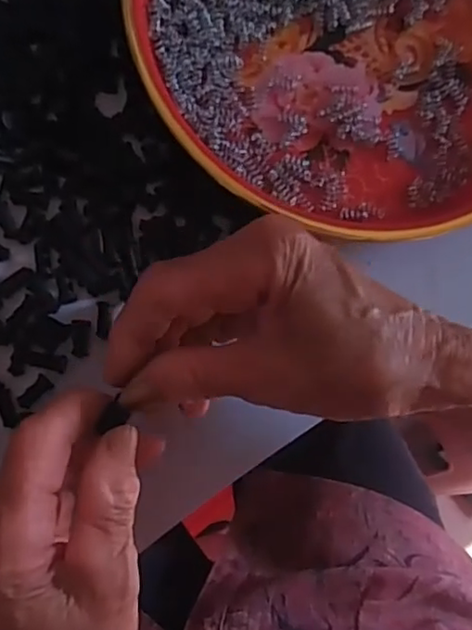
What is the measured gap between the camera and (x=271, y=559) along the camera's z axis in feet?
1.484

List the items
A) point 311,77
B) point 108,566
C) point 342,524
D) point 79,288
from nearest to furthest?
1. point 108,566
2. point 79,288
3. point 311,77
4. point 342,524

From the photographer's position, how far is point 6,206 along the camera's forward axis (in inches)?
11.05

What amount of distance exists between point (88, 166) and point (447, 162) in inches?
6.86

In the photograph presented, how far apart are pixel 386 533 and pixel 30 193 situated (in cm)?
34.2

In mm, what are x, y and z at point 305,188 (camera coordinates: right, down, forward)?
(33, -59, 301)

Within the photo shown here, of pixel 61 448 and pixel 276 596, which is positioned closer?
pixel 61 448

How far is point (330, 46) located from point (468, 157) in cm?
8.8

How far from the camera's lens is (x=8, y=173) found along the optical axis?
0.283 m

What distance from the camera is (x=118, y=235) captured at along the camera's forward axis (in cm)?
28.6

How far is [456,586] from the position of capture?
41.9 cm

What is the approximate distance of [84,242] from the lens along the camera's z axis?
0.283m

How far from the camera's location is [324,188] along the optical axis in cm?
30.3

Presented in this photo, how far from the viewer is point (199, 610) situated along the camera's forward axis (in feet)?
1.335

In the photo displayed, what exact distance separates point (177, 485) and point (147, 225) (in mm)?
121

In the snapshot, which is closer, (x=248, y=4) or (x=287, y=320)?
(x=287, y=320)

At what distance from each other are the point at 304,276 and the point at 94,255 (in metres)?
0.115

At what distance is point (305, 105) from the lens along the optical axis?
12.28 inches

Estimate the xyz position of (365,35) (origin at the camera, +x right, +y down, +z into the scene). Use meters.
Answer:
(0.064, -0.137, 0.322)

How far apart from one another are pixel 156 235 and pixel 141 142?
0.146 feet

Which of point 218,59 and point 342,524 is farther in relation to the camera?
point 342,524

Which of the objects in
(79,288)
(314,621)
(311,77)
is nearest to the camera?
(79,288)

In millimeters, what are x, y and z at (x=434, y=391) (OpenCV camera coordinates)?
(69, 27, 213)
